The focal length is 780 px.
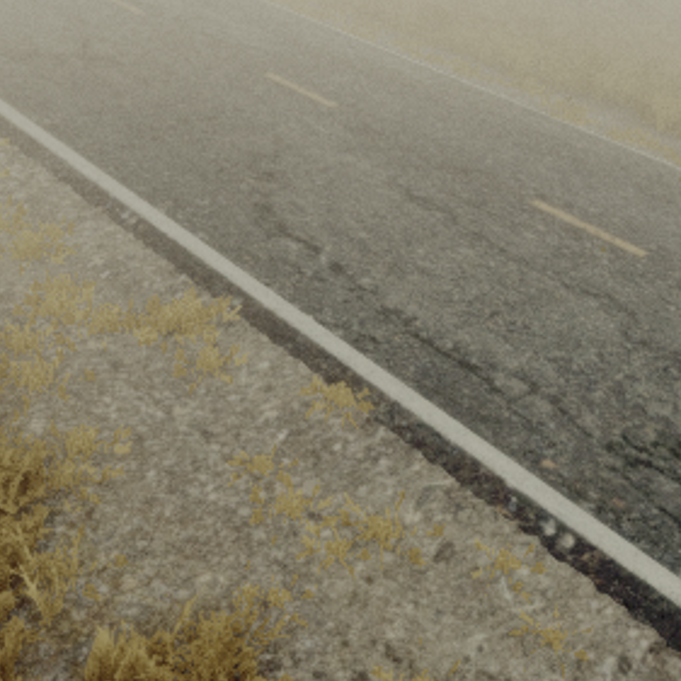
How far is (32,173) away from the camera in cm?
836

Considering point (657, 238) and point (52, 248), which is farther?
point (657, 238)

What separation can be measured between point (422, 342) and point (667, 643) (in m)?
2.84

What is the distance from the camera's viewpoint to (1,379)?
222 inches

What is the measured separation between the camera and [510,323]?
6326 mm

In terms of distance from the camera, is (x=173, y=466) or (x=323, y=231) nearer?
(x=173, y=466)

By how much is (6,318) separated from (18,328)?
29 cm

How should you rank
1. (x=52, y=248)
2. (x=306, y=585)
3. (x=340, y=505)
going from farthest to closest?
(x=52, y=248) > (x=340, y=505) > (x=306, y=585)

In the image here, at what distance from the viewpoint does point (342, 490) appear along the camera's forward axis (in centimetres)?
491

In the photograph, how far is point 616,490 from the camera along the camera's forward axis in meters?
4.77

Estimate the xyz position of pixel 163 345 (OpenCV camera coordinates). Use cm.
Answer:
(-122, 3, 595)

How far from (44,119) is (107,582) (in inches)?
258

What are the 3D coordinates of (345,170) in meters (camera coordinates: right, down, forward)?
(0.11, -1.90, 8.74)

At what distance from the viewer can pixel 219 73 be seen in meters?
11.3

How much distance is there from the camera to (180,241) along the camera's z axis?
23.6 feet

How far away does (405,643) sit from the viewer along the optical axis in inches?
158

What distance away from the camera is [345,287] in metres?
6.67

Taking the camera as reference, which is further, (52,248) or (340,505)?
(52,248)

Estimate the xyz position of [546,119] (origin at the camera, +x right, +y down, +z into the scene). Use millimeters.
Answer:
(3292, -3499, 11823)

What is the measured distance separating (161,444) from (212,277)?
6.54 feet

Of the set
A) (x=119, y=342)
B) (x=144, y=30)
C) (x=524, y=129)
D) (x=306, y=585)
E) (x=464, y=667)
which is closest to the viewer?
(x=464, y=667)

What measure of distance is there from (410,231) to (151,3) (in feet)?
30.7

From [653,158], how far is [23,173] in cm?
817
